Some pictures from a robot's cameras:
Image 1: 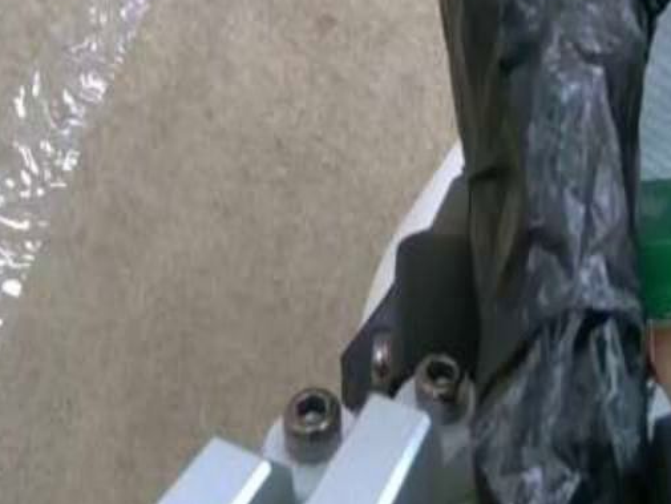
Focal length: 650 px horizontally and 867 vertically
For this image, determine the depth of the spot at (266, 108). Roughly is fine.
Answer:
18 inches
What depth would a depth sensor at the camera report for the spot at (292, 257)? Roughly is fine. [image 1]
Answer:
17 inches
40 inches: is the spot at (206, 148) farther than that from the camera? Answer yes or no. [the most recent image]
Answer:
No
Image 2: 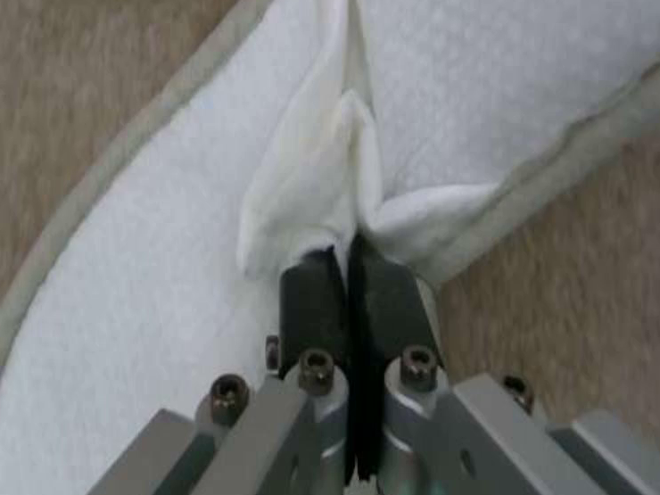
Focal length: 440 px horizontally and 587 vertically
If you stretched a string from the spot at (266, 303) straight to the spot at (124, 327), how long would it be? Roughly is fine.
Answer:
2 inches
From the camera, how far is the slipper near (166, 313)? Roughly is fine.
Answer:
6 inches
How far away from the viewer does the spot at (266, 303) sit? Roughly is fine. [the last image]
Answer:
5 inches
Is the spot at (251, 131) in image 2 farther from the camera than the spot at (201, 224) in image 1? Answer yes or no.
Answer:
No
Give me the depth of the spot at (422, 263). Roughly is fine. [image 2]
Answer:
5 inches
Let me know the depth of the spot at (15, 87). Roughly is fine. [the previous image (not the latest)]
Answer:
17 inches
